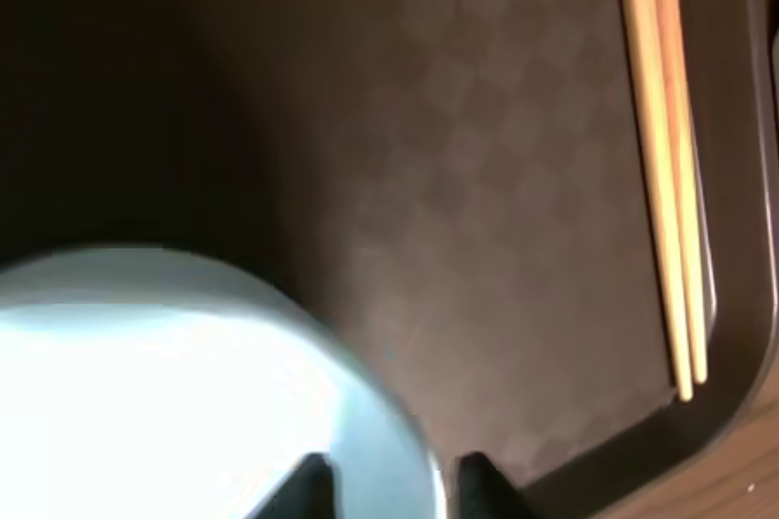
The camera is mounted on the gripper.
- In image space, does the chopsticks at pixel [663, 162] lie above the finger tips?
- Yes.
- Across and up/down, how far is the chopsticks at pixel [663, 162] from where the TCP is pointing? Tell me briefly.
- I'd say 8.3 cm to the right and 3.1 cm up.
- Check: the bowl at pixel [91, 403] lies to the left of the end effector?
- Yes.
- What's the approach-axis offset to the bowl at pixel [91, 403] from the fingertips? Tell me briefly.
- 2.9 cm more.
